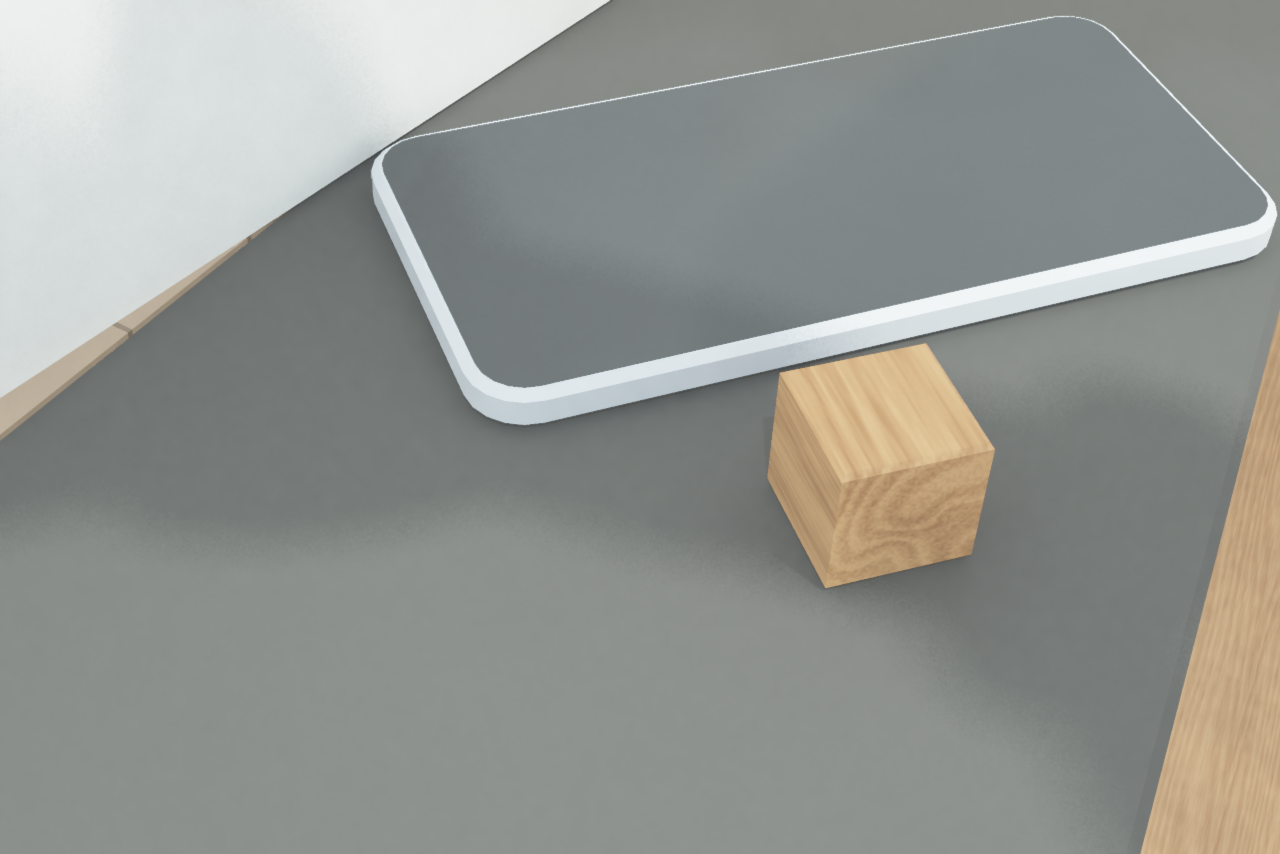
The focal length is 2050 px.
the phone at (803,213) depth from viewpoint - 0.373 m
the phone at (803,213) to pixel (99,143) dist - 0.125 m
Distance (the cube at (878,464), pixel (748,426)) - 0.045 m
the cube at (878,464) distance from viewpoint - 0.303 m
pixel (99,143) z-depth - 0.331 m
